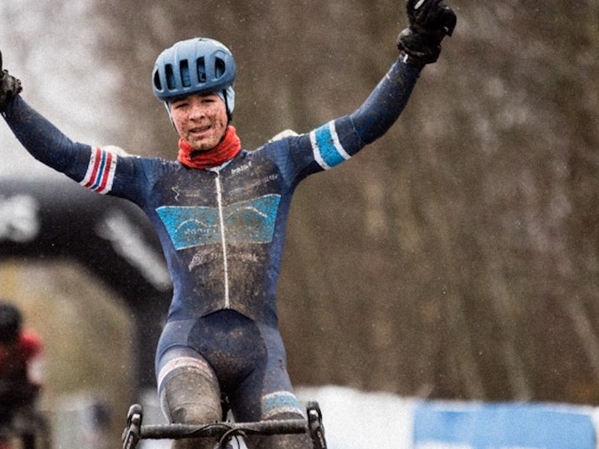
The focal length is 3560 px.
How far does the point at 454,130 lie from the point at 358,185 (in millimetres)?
12911

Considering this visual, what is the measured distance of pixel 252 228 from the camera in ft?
44.0

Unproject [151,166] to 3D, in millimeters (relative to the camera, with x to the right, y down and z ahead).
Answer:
(-570, -222, 13702)

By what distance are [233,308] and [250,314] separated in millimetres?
66

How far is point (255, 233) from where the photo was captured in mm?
13414

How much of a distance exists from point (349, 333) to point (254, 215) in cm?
4804

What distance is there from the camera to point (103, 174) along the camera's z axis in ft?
44.5

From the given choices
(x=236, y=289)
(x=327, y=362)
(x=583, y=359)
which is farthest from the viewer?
(x=327, y=362)

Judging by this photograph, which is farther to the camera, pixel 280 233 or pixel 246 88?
pixel 246 88

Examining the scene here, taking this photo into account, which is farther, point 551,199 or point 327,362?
point 327,362

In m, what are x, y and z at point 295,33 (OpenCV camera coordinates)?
(-0.06, -2.82, 52.49)

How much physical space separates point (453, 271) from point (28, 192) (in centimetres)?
536

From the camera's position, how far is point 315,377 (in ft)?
199

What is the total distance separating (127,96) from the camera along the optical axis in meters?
65.1

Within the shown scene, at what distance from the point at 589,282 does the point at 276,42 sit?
1409 centimetres

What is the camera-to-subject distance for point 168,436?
12.1 m

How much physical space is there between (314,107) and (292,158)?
142 feet

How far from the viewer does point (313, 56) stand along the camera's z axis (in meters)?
53.9

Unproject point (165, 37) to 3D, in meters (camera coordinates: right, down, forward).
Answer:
(-2.14, -3.00, 57.16)

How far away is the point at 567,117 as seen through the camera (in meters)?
38.2

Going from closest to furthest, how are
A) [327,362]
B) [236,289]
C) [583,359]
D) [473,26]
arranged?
[236,289] → [473,26] → [583,359] → [327,362]

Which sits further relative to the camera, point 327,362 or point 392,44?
point 327,362

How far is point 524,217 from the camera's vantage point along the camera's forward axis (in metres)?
47.8
